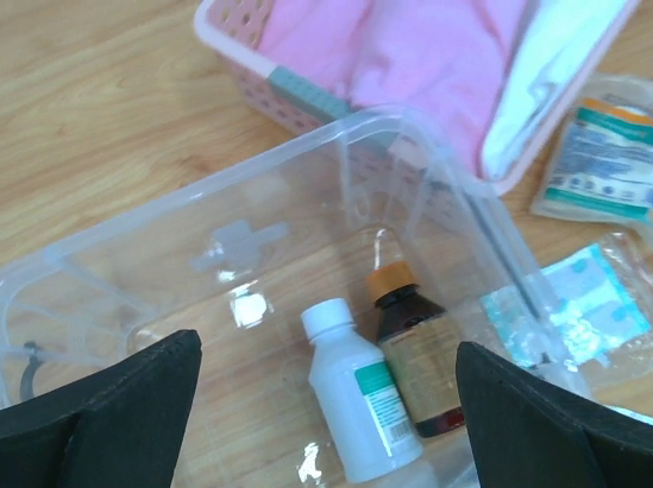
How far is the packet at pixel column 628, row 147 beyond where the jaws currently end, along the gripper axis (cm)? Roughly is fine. Around 19 cm
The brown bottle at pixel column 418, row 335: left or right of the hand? Right
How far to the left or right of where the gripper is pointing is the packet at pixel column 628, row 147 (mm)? Right by 194 mm
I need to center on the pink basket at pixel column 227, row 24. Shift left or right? Left
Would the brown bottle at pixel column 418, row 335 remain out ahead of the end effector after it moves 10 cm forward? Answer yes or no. No
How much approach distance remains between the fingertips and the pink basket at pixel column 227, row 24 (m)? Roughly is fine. Around 0.23 m
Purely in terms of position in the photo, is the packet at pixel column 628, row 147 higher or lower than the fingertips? Higher
